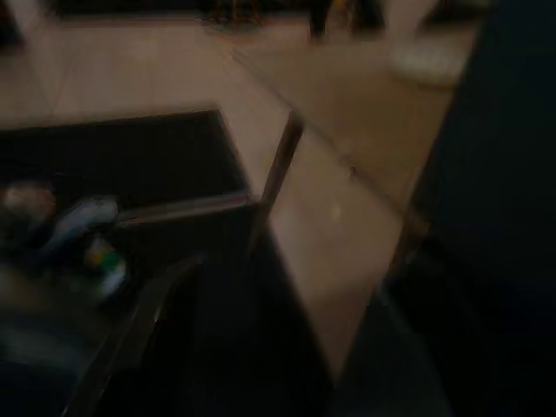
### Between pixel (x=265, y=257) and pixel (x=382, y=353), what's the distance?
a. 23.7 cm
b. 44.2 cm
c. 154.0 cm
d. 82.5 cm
d.

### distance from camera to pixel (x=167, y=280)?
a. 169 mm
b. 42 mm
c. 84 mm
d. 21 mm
c.

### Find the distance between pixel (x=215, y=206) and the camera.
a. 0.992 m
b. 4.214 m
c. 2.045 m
a.

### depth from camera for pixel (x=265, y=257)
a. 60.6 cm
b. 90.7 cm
b.

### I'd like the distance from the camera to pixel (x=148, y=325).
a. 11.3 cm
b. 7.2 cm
b.

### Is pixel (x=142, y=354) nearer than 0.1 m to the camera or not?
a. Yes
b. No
a.

